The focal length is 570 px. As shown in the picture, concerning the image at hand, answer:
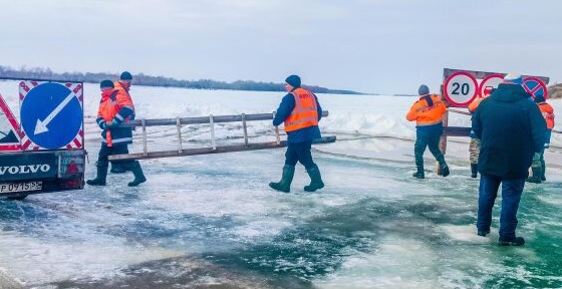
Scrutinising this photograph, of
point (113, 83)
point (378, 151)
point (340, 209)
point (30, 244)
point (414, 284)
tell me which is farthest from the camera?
point (378, 151)

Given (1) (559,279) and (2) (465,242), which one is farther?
(2) (465,242)

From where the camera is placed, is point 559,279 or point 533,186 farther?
point 533,186

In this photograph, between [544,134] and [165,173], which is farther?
[165,173]

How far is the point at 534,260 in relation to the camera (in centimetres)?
561

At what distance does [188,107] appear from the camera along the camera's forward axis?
29004mm

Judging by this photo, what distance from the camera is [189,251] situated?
568 cm

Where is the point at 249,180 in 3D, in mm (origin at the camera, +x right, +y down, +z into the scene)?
(-564, 637, 10253)

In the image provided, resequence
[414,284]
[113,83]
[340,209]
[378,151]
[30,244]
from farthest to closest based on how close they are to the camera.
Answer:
1. [378,151]
2. [113,83]
3. [340,209]
4. [30,244]
5. [414,284]

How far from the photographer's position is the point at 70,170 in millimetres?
7143

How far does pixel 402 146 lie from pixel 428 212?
9.43 metres

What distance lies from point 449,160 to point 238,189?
6.80 metres

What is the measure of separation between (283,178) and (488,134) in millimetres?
3689

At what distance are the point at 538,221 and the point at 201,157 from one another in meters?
8.08

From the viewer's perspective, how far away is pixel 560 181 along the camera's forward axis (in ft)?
36.1

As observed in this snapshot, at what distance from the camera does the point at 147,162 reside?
40.8 feet

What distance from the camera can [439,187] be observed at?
9.97 metres

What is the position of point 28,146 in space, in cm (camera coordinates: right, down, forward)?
(-297, 2, 678)

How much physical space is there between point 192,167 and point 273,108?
28.2 m

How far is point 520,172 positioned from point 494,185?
35cm

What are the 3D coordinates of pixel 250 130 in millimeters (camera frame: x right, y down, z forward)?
(-1115, -492, 20972)

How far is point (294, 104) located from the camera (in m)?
8.93

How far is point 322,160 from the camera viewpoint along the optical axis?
13.5m
